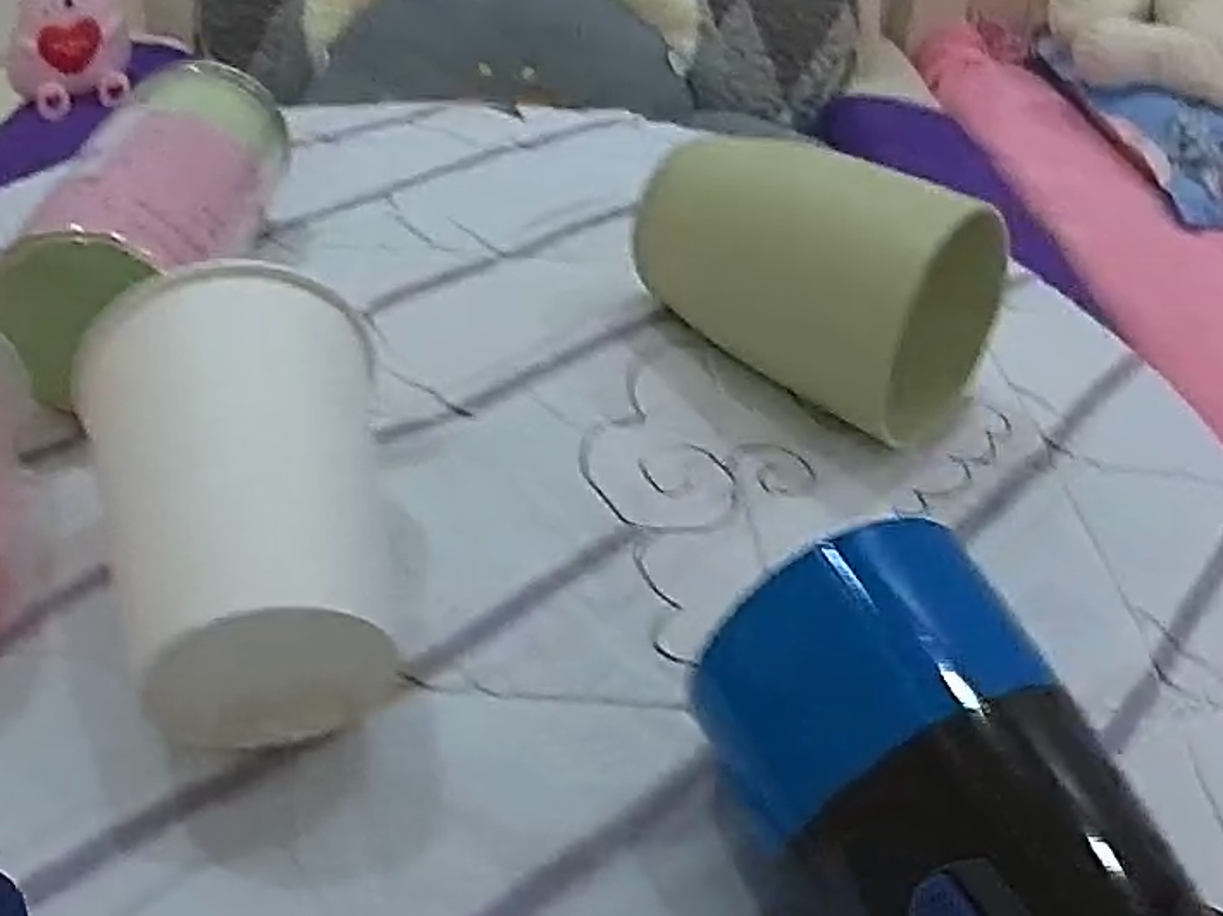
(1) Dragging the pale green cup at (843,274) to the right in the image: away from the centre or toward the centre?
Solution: away from the centre
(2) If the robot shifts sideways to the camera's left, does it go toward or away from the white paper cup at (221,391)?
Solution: toward
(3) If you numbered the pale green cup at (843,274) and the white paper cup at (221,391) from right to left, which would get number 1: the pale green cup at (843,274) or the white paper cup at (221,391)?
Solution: the pale green cup
